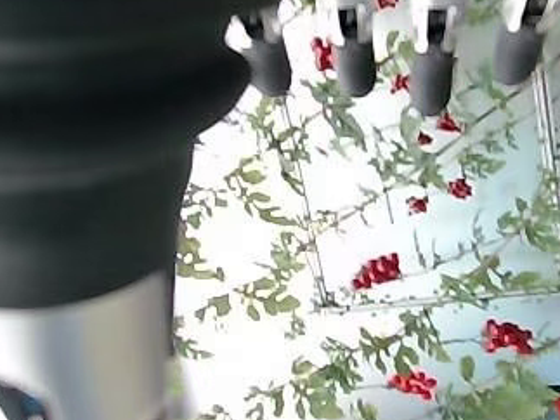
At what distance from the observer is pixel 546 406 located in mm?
870

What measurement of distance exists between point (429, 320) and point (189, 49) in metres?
0.92

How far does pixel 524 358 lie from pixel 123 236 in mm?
931

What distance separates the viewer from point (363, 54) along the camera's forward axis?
0.556 feet

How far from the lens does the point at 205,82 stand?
8.4 centimetres

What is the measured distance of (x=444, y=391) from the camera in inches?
36.44

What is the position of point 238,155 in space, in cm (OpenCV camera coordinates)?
(-7.4, -9.8, 101.6)

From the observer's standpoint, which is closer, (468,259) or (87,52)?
(87,52)

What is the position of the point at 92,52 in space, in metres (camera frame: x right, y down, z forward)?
(-0.021, -0.018, 0.066)

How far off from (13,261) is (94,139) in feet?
0.10

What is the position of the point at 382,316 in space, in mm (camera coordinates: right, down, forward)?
(181, 190, 951)

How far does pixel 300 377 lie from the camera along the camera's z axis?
1.00m

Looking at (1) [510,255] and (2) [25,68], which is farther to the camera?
(1) [510,255]

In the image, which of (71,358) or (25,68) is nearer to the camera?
(25,68)

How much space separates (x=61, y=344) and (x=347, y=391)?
0.93 metres

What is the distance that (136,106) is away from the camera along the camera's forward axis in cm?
8.2

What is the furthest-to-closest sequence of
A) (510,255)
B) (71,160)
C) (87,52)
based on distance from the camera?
(510,255) → (71,160) → (87,52)

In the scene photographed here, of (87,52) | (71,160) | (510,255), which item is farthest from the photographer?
(510,255)

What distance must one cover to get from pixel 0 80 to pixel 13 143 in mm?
14

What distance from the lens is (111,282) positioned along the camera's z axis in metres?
0.11

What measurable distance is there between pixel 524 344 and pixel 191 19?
948 mm

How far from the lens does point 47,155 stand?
8.6 centimetres

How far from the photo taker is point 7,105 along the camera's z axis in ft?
0.26
